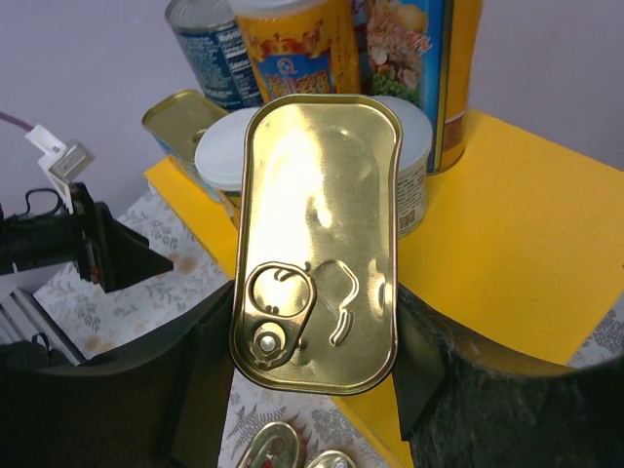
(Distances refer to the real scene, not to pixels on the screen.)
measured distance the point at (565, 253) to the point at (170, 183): 30.9 cm
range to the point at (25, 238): 38.7 cm
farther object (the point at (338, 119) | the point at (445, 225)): the point at (445, 225)
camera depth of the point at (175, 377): 7.5 cm
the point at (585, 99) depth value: 54.3 cm
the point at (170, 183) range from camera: 34.1 cm
